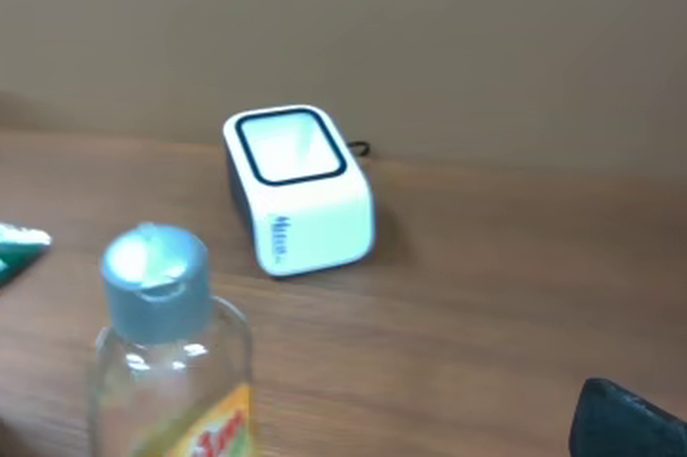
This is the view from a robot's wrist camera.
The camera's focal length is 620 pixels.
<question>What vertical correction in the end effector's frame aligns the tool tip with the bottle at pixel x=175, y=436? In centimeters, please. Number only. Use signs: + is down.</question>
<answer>7.9</answer>
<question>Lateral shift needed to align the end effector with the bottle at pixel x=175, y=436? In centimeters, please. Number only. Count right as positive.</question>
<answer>-3.0</answer>
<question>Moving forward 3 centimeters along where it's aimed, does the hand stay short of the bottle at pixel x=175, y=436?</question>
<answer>yes</answer>
